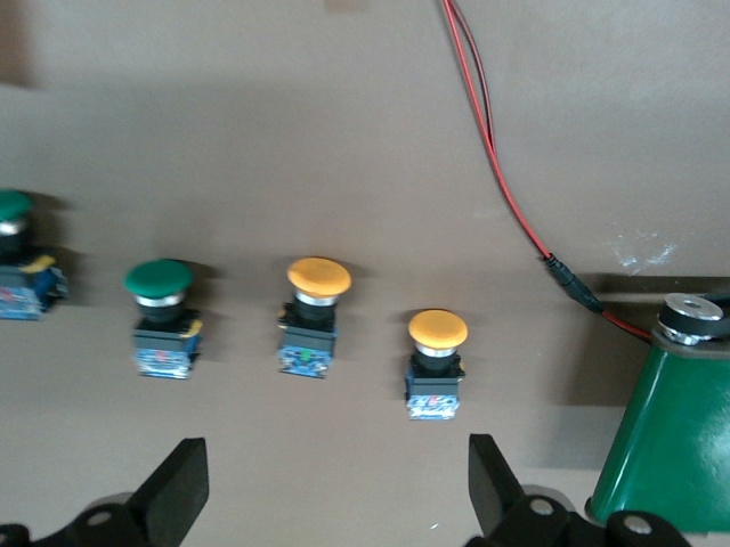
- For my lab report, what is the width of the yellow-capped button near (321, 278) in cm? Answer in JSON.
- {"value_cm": 3.9}
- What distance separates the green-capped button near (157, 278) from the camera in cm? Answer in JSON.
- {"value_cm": 27.8}
